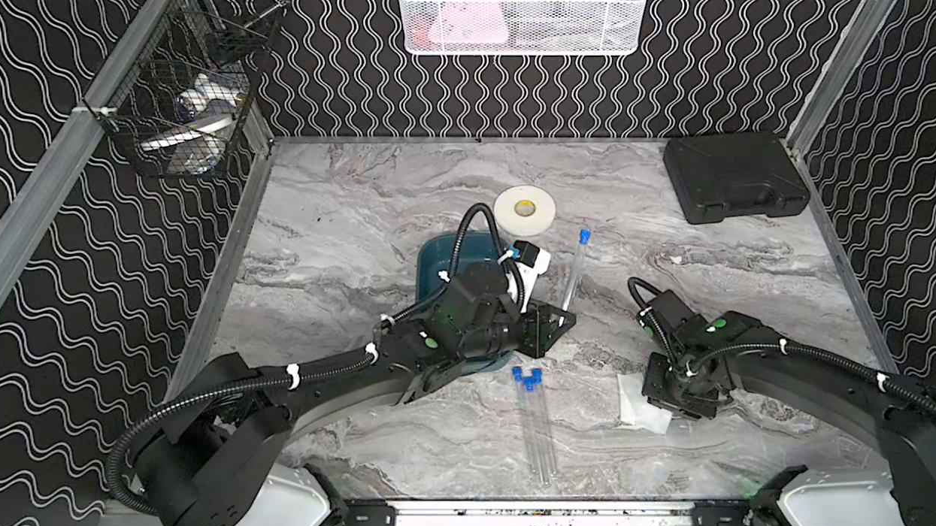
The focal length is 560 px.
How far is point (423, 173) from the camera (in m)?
1.177
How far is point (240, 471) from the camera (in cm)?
42.5
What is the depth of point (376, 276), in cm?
102.3
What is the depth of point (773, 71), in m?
1.129
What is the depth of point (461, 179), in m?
1.166
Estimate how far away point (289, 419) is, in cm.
46.1
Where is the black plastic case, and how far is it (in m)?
(717, 176), 1.110 m
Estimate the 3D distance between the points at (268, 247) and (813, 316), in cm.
99.2
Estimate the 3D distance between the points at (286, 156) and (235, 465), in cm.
88.3
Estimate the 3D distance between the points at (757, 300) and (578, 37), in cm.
55.7
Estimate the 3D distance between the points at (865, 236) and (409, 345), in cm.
88.2
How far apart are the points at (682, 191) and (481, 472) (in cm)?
62.9
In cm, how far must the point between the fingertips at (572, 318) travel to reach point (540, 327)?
10.8
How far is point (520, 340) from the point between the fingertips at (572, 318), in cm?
11.3
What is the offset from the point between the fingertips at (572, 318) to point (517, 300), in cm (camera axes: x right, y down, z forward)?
-8.2, -4.4, -10.2
